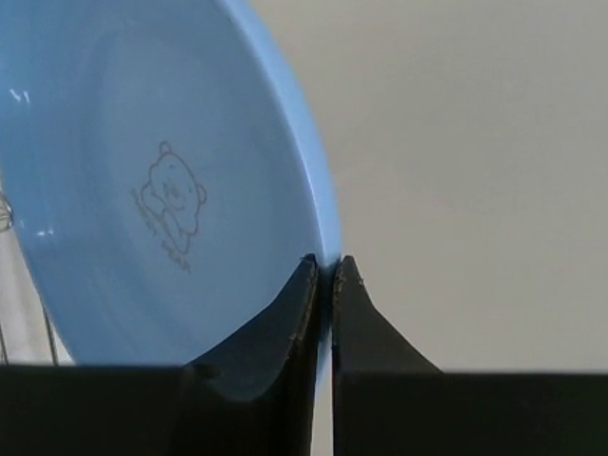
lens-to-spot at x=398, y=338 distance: 89 millimetres
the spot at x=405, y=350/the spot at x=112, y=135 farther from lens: The spot at x=112, y=135
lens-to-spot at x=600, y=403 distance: 31 millimetres
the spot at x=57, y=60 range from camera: 173 millimetres
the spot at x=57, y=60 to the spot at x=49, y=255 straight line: 71 millimetres
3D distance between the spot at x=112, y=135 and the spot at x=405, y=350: 128 millimetres
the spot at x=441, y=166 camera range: 323 millimetres
